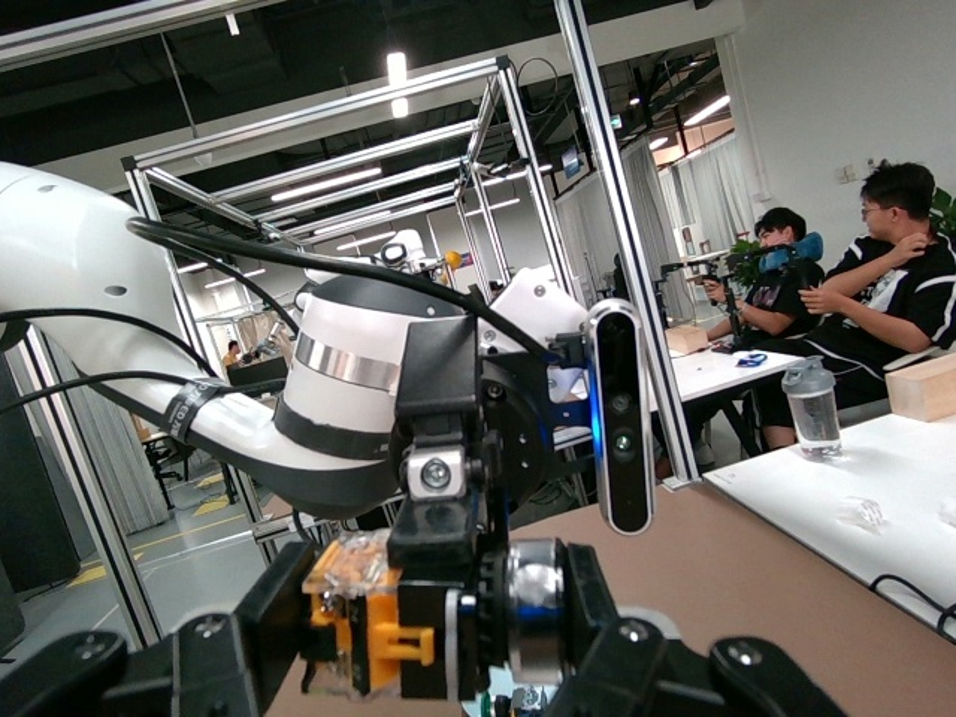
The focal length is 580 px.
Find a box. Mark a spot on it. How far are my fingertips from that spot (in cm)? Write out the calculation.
Where the fingertips would meet: pixel (443, 571), depth ≈ 16.4 cm
Box: pixel (920, 389), depth ≈ 119.2 cm
Forward = object depth − fingertip depth = 119.2 − 16.4 = 102.8 cm
Right of the fingertips ≈ 92.5 cm
Down from the fingertips ≈ -0.1 cm
Straight-line distance = √(forward² + right² + down²) = √(102.8² + 92.5² + (-0.1)²) = 138.3 cm
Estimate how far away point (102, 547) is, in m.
1.064
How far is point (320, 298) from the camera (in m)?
0.321
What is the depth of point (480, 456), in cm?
16.2
